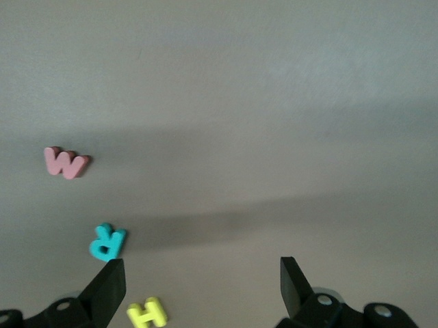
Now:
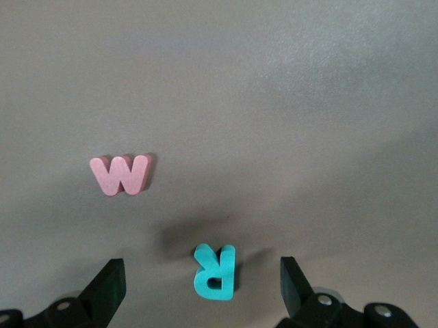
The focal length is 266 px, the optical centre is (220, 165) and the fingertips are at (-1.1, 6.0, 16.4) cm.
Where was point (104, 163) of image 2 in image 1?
[54, 152]
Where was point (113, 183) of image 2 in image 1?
[57, 167]
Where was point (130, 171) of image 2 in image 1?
[70, 163]
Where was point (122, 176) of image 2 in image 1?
[64, 165]
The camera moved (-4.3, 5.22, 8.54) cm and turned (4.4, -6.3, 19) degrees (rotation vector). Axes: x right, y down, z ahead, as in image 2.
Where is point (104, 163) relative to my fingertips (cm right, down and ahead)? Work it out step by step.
Same point in image 1: (54, 152)
Lens distortion: small
Without the rotation = (54, 152) rotated by (-4.4, 6.3, -19) degrees = (99, 220)
Shift in y = 220 - 163 = 57 px
Pixels from centre = 220 - 165 = 55 px
Depth = (focal length * move down - pixels from centre * move ahead) / shift = (266 * 5.22 - 55 * 8.54) / 57 = (1388.52 - 469.7) / 57 = 918.82 / 57 = 16.1 cm
Right of the camera = (x - centre x) * depth / focal length = (104 - 220) * 16.1 / 266 = -7.0 cm
Down from the camera = (y - centre y) * depth / focal length = (163 - 165) * 16.1 / 266 = -0.1 cm
Offset = (right, down, depth) - fingertips = (-7.0, -0.1, 16.1) - (-1.1, 6.0, 16.4) = (-5.9, -6.1, -0.3) cm
Between the fingers? no
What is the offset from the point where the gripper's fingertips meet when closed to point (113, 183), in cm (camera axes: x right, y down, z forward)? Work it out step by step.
Same point in image 1: (57, 167)
Lens distortion: small
Without the rotation = (57, 167) rotated by (-4.4, 6.3, -19) degrees = (105, 232)
Shift in y = 232 - 183 = 49 px
Pixels from centre = 232 - 165 = 67 px
Depth = (focal length * move down - pixels from centre * move ahead) / shift = (266 * 5.22 - 67 * 8.54) / 49 = (1388.52 - 572.18) / 49 = 816.34 / 49 = 16.7 cm
Right of the camera = (x - centre x) * depth / focal length = (113 - 220) * 16.7 / 266 = -6.7 cm
Down from the camera = (y - centre y) * depth / focal length = (183 - 165) * 16.7 / 266 = 1.1 cm
Offset = (right, down, depth) - fingertips = (-6.7, 1.1, 16.7) - (-1.1, 6.0, 16.4) = (-5.6, -4.9, 0.3) cm
Between the fingers? no
